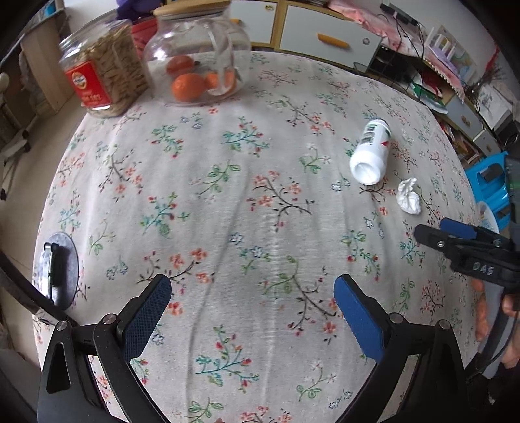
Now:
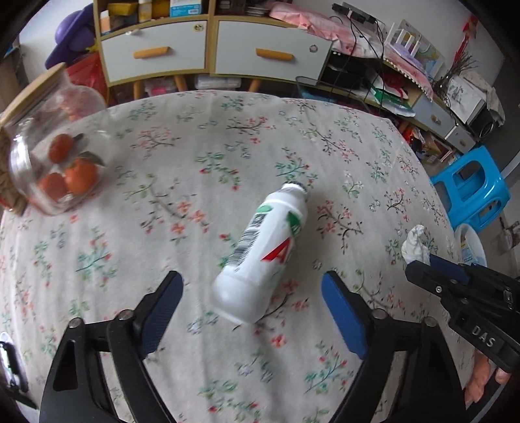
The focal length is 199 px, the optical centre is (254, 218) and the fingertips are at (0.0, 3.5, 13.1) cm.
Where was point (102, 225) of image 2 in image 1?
[248, 117]
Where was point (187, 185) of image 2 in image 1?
[314, 107]
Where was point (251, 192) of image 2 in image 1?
[353, 122]
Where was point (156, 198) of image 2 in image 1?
[295, 108]
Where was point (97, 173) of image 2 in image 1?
[236, 84]
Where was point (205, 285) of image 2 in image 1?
[340, 162]
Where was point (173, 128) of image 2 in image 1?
[288, 74]
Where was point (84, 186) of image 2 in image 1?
[227, 89]
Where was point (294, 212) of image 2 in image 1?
[388, 131]
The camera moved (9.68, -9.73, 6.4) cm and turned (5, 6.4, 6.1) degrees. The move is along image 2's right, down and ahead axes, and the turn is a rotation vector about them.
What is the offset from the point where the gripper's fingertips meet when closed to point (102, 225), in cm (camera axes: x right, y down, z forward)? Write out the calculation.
Match in image 1: (248, 117)
Lens distortion: too large to triangulate
Estimated depth: about 13.9 cm
Right of the camera: about -13.5 cm
Down from the camera: about 0.6 cm
Offset = (right, down, depth) - fingertips = (-13.5, 0.6, 13.9) - (0.0, 3.5, 13.1) = (-13.5, -2.9, 0.8) cm
Between the fingers? no
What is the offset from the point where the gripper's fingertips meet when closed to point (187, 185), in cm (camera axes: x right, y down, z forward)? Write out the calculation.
Match in image 1: (314, 107)
Lens distortion: too large to triangulate
Estimated depth: about 17.0 cm
Right of the camera: about -6.0 cm
Down from the camera: about -3.0 cm
Offset = (right, down, depth) - fingertips = (-6.0, -3.0, 17.0) - (0.0, 3.5, 13.1) = (-6.0, -6.5, 3.9) cm
Between the fingers? no
